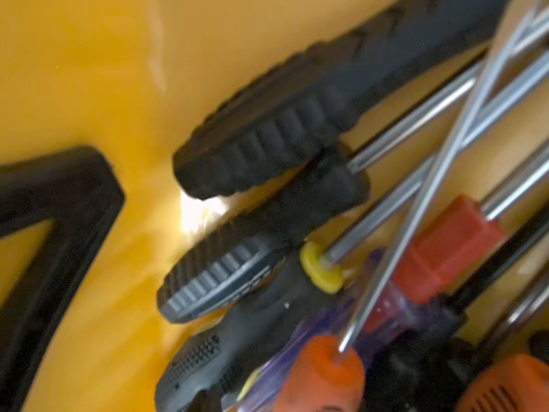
1. If this image loads line by line from the bottom up, which of the orange screwdriver @ (312,409) or the black handles @ (339,77) appears on screen first?
the orange screwdriver
2. In a NumPy image array indexed as img[row, col] with row 0 at the top, is the row index of the black handles @ (339,77) smaller than that of the orange screwdriver @ (312,409)?
yes
